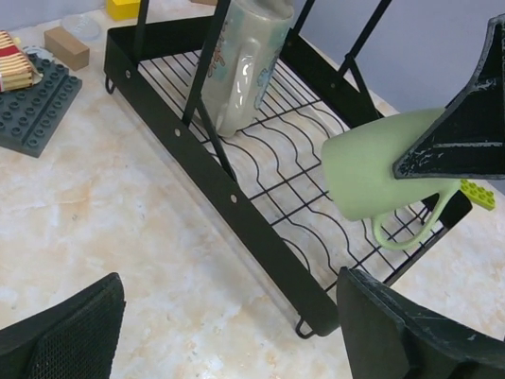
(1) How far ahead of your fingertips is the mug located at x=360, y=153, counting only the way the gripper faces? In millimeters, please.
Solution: 184 millimeters
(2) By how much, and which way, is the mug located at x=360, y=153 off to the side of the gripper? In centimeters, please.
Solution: right: 10.4 centimeters
